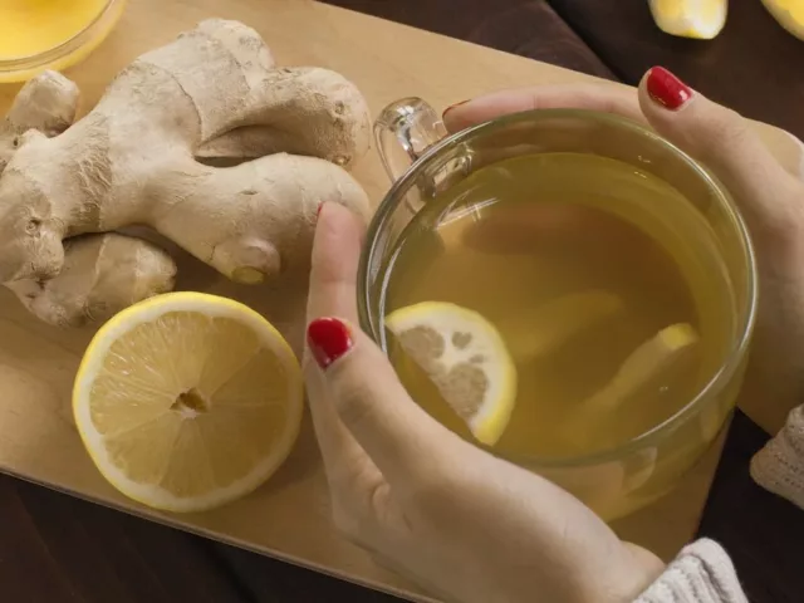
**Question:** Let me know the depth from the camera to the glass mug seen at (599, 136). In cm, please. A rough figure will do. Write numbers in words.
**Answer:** Forty-two centimetres.

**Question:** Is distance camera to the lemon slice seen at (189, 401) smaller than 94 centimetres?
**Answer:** Yes.

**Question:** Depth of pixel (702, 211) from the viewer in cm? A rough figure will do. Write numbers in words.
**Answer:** Forty-one centimetres.

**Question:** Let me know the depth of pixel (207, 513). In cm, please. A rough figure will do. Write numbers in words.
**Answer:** Forty-four centimetres.

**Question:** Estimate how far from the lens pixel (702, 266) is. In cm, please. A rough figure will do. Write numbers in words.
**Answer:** Forty-one centimetres.

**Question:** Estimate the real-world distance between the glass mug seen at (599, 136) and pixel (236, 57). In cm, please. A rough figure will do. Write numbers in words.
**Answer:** Twelve centimetres.

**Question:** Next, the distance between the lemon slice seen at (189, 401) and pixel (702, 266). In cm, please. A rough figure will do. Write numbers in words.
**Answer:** Fifteen centimetres.

